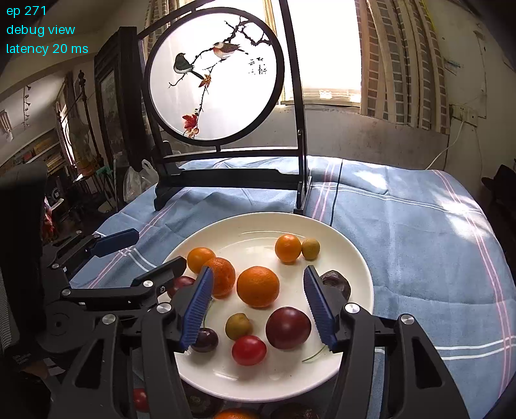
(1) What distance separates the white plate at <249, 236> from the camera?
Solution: About 0.299 m.
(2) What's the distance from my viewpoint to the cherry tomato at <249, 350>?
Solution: About 0.143 m.
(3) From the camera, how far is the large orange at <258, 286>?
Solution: About 0.185 m.
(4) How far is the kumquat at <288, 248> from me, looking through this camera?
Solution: About 0.241 m.
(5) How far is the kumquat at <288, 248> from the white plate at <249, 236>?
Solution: About 0.078 m.
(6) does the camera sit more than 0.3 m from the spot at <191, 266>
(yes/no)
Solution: No.
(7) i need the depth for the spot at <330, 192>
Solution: About 0.393 m.
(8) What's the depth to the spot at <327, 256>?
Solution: About 0.246 m.
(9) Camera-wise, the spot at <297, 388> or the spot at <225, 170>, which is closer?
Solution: The spot at <297, 388>.
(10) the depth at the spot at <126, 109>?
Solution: About 1.042 m.
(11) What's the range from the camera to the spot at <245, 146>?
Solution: About 1.115 m.
